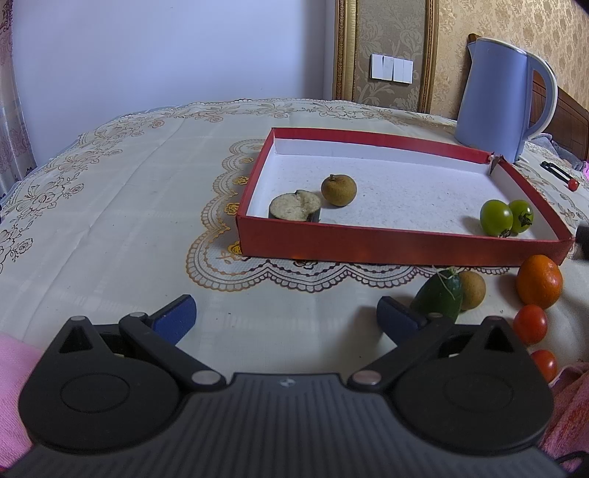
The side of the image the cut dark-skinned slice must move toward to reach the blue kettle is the right.
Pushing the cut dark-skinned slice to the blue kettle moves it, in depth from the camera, farther
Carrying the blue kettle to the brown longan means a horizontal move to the left in the frame.
